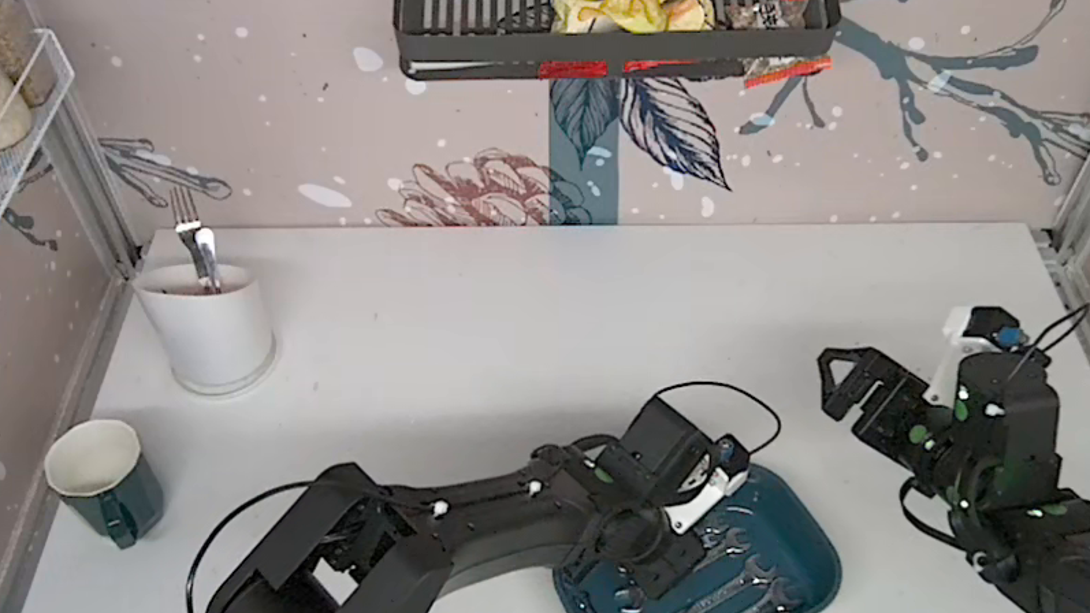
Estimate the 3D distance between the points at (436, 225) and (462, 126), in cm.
14.5
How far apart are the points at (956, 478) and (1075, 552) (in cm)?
11.9
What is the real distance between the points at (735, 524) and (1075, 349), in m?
0.478
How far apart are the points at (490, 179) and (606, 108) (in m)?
0.170
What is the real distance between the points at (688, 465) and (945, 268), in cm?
60.6
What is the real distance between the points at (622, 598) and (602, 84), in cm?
57.1
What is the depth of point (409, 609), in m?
0.512
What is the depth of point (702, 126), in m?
1.183
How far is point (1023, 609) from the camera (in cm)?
64.8
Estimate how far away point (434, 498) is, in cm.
58.6
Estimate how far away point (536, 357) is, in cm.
111.8
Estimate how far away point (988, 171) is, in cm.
123.2
